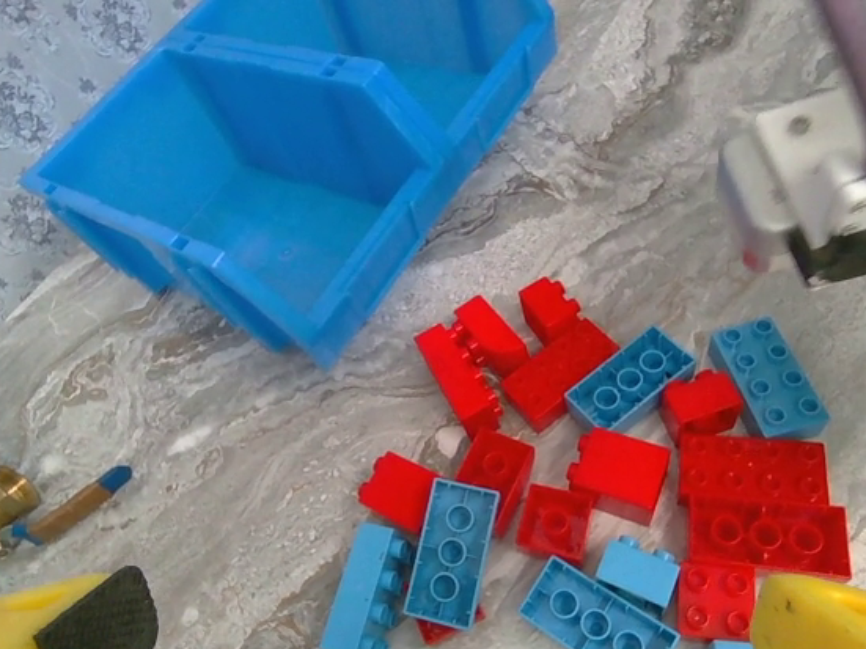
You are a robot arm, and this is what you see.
If a tape measure were stretched from the small blue brick seen at (783,407) to the big blue brick seen at (451,557), which way would it unroll in the image, left or right?
Answer:
left
To decrease the gap between the big blue brick seen at (451,557) and the small blue brick seen at (783,407) by moving only the big blue brick seen at (451,557), do I sweep it left or right in the image?
Answer:
right
